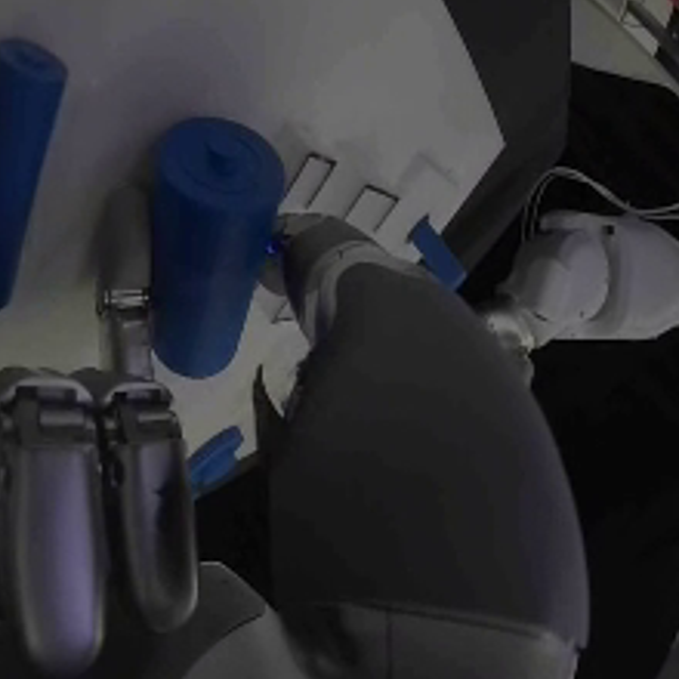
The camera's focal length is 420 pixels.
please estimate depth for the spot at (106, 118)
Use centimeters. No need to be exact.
8 cm.

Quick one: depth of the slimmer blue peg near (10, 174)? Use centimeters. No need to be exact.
5 cm.

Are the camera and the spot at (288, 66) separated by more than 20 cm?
No.

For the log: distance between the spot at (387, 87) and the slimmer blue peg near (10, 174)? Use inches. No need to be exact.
5 in.

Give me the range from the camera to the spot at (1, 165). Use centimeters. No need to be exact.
5 cm.

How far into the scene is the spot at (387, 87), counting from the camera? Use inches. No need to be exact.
6 in.

